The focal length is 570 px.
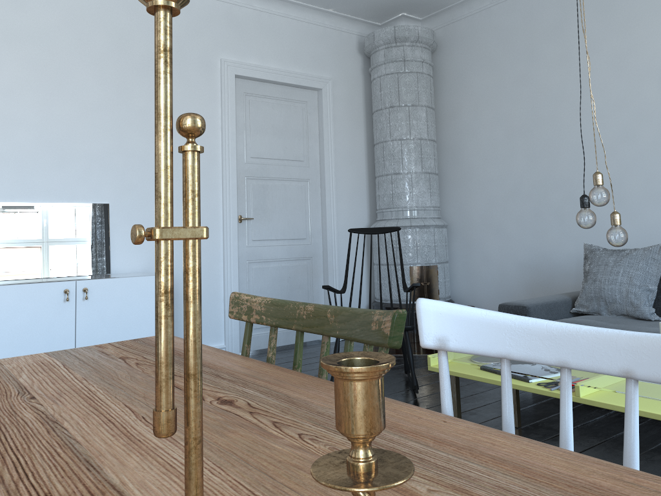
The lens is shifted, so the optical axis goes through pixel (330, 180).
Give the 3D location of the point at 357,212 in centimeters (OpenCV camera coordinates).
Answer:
(26, 32, 553)

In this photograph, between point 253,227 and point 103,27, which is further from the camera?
point 253,227

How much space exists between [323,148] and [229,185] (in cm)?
106

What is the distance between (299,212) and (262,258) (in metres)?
0.56

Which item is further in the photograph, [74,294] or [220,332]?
[220,332]

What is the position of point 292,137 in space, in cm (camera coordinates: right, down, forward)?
(-35, -39, 523)

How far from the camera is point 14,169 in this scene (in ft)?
12.4

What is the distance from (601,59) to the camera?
4.34 meters

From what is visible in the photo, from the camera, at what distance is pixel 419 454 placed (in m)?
0.54

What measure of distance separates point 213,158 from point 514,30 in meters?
2.83

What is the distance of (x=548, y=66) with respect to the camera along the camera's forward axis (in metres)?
4.70

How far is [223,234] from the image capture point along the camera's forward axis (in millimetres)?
4629

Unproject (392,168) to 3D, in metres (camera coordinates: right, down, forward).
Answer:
(0.58, -0.11, 5.26)

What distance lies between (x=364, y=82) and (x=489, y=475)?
543 centimetres

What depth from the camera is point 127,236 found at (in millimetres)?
4179

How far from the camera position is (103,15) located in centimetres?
424

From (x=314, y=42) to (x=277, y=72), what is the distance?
57cm

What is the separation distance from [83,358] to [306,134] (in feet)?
14.2

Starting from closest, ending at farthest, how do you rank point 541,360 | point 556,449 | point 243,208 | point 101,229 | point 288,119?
point 556,449 < point 541,360 < point 101,229 < point 243,208 < point 288,119

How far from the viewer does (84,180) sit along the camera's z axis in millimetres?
4041

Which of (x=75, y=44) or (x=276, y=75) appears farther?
(x=276, y=75)

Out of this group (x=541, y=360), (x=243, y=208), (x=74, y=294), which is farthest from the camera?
(x=243, y=208)

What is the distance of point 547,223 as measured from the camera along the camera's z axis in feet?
15.3
